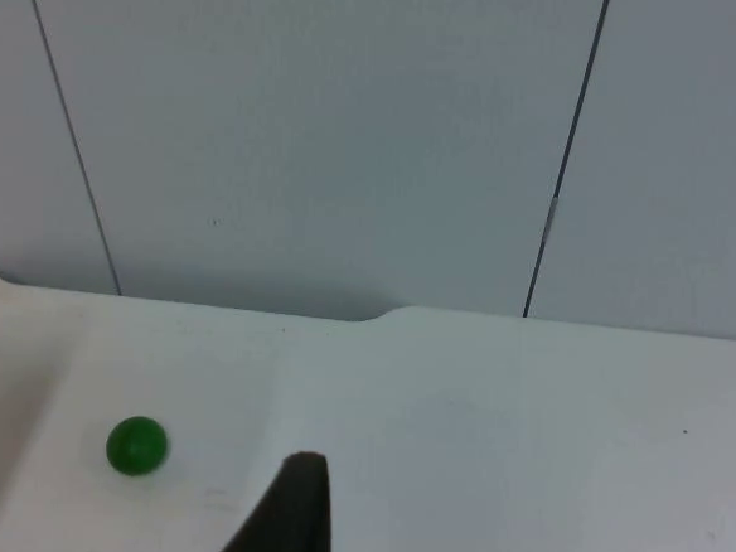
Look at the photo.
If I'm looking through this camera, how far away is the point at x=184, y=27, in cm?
56.3

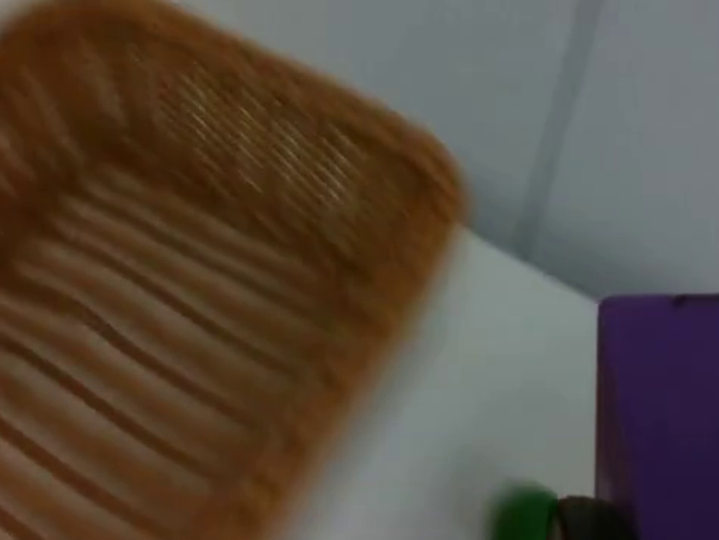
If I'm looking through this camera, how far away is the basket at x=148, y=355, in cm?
53.9

